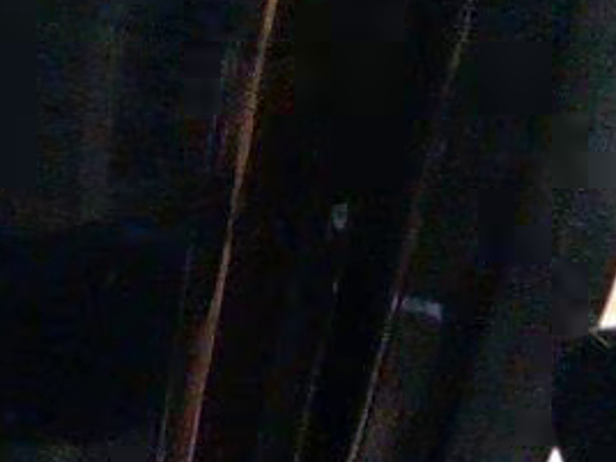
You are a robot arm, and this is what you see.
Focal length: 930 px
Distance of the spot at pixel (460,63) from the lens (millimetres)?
100 millimeters
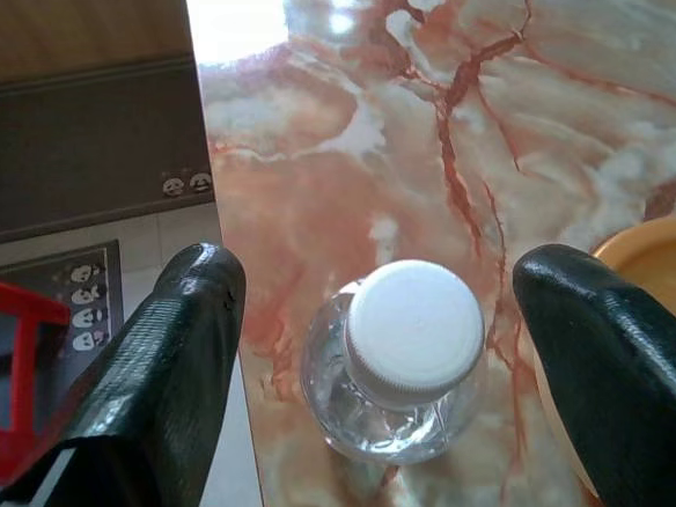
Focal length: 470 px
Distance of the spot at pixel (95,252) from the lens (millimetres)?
1078 millimeters
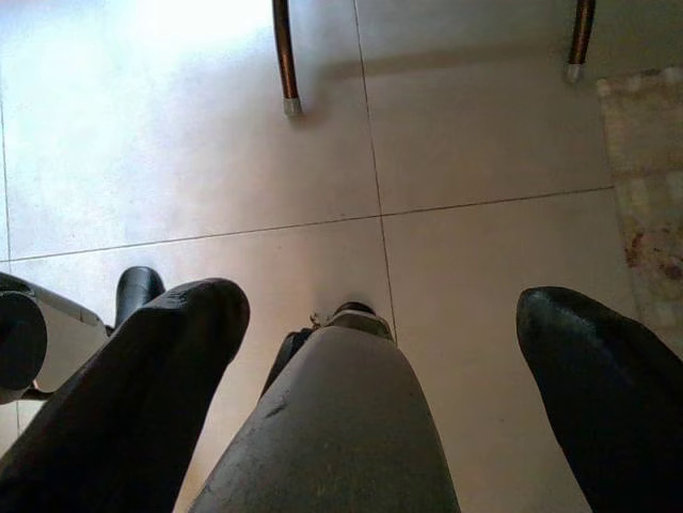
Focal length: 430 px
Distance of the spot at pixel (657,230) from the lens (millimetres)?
626 millimeters
